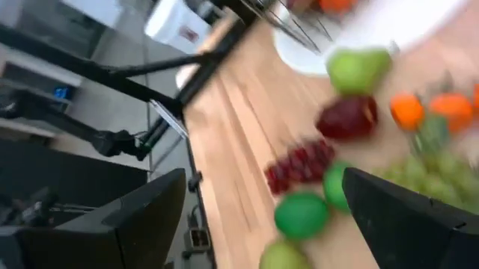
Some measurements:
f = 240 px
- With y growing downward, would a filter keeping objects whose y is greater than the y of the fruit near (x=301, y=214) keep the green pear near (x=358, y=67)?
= no
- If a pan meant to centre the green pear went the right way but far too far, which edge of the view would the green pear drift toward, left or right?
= left
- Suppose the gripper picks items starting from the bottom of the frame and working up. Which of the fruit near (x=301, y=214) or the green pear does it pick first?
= the fruit
